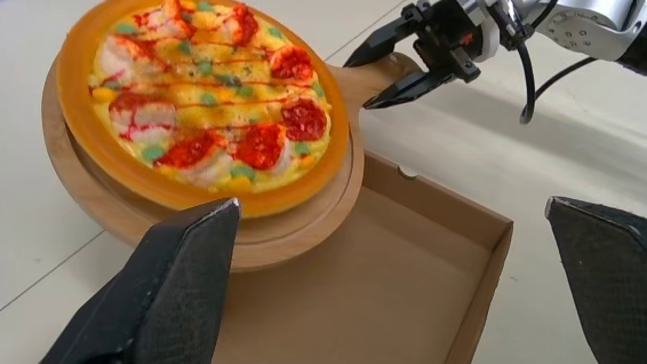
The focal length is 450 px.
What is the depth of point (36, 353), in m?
0.280
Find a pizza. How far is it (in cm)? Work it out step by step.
Pixel: (201, 87)
Endpoints: (89, 79), (330, 110)
Apparent size = sqrt((330 - 89)^2 + (110 - 79)^2) = 243 px
Physical size ≈ 13.5 cm
Distance = focal length * physical size / apparent size = 450 * 13.5 / 243 = 25.0 cm
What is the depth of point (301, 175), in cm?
25.8
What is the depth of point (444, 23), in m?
0.335
